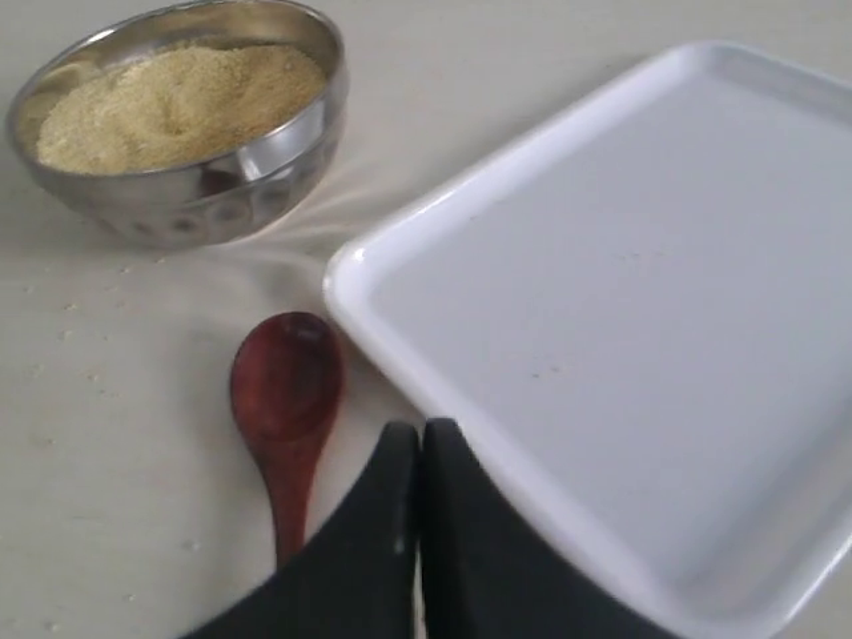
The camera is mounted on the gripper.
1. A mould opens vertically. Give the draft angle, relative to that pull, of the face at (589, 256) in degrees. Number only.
89
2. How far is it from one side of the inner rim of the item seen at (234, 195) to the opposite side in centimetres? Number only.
13.3
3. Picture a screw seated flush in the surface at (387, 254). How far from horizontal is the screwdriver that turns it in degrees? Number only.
57
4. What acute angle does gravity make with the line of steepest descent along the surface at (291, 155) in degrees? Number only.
7
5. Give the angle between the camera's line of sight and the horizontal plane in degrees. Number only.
49
